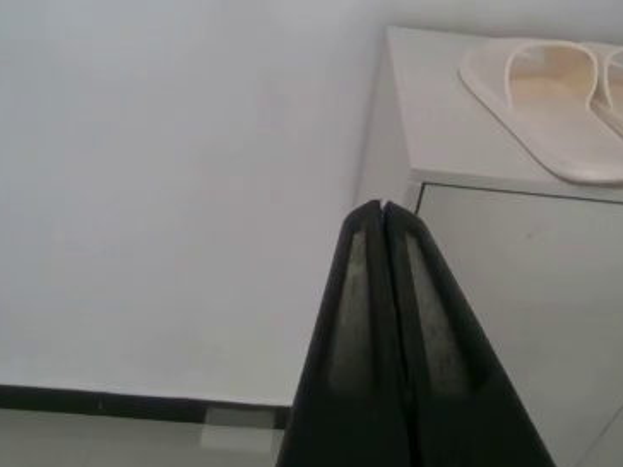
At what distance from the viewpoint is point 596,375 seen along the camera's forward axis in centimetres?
52.2

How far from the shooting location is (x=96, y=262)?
2.798 feet

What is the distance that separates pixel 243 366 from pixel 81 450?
1.119 feet

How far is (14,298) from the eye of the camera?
903mm

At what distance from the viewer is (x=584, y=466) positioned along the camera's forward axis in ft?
2.088

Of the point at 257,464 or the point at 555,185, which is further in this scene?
the point at 257,464

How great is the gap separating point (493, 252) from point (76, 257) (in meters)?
0.650

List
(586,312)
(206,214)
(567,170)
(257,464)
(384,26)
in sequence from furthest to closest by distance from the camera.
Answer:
(257,464), (206,214), (384,26), (586,312), (567,170)

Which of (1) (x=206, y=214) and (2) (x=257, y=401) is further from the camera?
(2) (x=257, y=401)

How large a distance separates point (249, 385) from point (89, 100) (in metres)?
0.582

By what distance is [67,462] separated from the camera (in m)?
1.013

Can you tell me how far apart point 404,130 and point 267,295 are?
52.1cm

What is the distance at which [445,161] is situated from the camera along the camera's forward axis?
38.6 cm

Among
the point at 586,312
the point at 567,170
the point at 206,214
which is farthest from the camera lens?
the point at 206,214

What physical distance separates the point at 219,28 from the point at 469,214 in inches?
15.39

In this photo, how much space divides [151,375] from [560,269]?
79.7cm

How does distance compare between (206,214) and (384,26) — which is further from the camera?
(206,214)

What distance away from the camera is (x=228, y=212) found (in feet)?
2.585

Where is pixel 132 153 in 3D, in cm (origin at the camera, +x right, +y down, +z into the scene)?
(-23.1, -10.4, 73.5)

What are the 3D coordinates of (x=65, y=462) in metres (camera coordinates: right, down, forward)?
(-0.443, 0.415, 1.012)

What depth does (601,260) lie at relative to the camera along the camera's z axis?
0.427m

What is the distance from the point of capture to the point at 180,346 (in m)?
0.967

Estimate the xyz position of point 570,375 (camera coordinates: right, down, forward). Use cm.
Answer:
(24.9, 13.7, 52.2)
